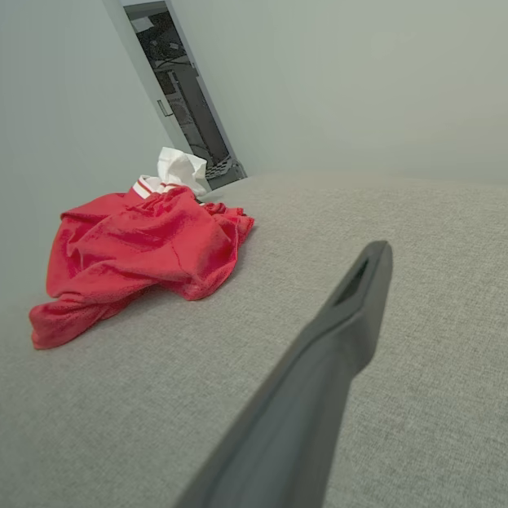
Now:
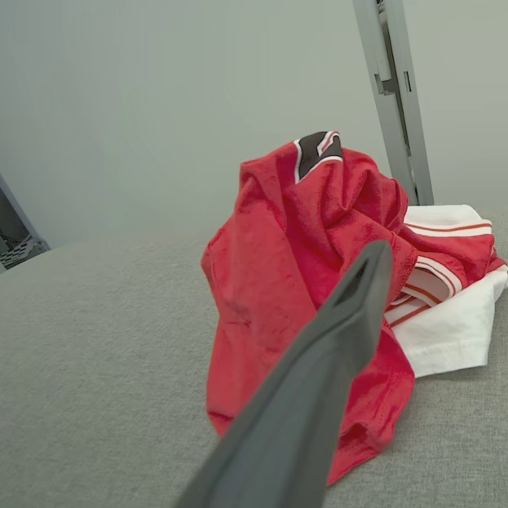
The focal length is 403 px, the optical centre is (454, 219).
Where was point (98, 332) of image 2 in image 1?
[285, 281]
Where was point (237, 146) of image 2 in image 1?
[415, 93]
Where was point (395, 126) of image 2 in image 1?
out of view
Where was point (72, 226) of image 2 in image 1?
[262, 153]
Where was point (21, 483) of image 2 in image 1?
[199, 452]
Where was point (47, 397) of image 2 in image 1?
[234, 348]
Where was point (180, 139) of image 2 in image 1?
[363, 81]
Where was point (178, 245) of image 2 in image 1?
[361, 194]
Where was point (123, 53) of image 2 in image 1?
out of view
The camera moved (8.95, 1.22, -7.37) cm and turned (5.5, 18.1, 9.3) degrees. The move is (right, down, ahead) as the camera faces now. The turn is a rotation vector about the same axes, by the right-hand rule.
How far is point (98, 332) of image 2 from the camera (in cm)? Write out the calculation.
Match in image 1: (285, 281)
Lens distortion: too large to triangulate
Depth ~ 34.4 cm
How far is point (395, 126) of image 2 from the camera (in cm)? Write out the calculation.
Match in image 1: out of view, so can't triangulate
Depth ~ 75.9 cm
